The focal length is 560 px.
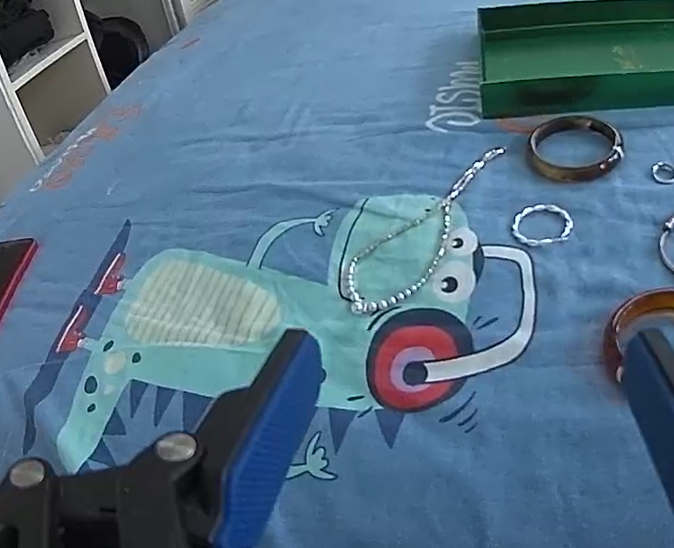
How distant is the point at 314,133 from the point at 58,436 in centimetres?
34.8

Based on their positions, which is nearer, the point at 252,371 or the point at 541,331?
the point at 541,331

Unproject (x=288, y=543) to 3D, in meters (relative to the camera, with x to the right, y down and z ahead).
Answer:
(-0.032, 0.142, 0.269)

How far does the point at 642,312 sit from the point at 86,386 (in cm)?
37.3

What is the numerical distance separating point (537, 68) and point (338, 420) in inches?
15.76

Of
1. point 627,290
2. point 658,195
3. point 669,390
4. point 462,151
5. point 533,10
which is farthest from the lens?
point 533,10

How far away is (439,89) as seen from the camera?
51.0cm

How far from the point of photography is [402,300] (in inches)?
13.61

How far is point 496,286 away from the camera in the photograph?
1.081ft

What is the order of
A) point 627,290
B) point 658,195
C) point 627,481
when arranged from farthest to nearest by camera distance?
point 658,195, point 627,290, point 627,481

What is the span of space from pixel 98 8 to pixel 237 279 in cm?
157.8

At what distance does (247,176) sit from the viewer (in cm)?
49.3

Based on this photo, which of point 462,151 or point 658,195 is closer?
point 658,195

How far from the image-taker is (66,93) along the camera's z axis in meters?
1.387

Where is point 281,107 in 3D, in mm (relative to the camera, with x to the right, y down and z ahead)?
(-64, -175, 578)

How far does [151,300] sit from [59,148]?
47.8 centimetres

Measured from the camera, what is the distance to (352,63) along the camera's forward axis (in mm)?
621

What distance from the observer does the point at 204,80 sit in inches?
28.35

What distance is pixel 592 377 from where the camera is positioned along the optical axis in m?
0.266

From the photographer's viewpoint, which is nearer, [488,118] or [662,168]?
[662,168]

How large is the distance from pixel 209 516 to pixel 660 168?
0.388 m

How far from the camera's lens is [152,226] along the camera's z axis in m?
0.487

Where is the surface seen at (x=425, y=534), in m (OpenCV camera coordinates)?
(0.036, 0.128, 0.248)
